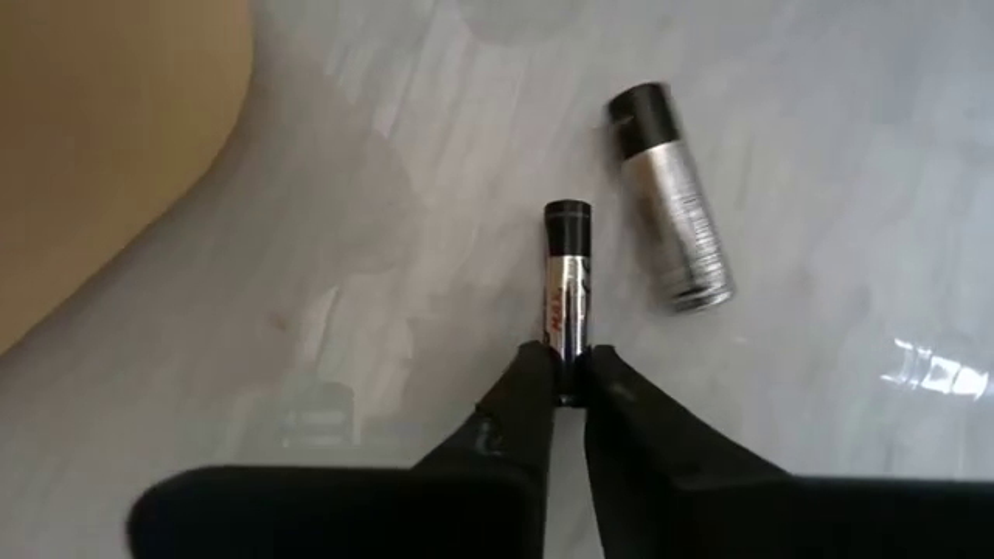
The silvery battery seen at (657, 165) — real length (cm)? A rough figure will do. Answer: 5 cm or so.
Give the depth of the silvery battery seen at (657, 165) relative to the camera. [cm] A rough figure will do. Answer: The silvery battery seen at (657, 165) sits about 10 cm away.
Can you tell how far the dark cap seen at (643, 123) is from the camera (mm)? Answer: It's 104 mm away.
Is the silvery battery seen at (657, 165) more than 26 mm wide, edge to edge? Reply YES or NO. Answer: NO
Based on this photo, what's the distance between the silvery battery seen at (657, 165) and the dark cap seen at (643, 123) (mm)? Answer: Just about 9 mm.
